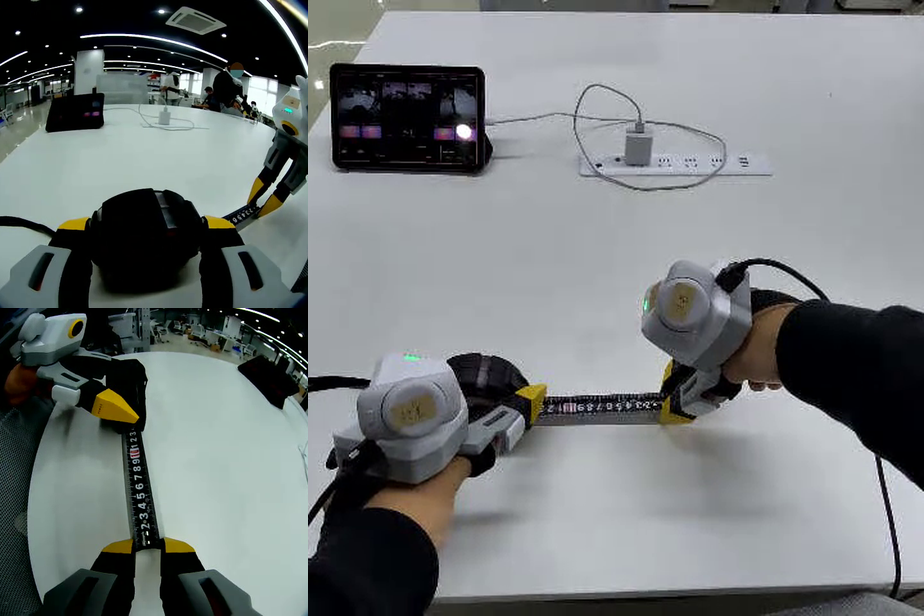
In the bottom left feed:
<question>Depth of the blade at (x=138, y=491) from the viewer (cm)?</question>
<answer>12.1 cm</answer>
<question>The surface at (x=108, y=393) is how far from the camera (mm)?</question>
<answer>128 mm</answer>
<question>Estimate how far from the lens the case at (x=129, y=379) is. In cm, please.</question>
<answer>14.2 cm</answer>
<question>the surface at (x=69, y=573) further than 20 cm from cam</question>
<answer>no</answer>
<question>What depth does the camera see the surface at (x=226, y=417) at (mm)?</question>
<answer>206 mm</answer>
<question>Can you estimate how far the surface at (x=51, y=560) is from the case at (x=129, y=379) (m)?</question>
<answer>0.243 m</answer>
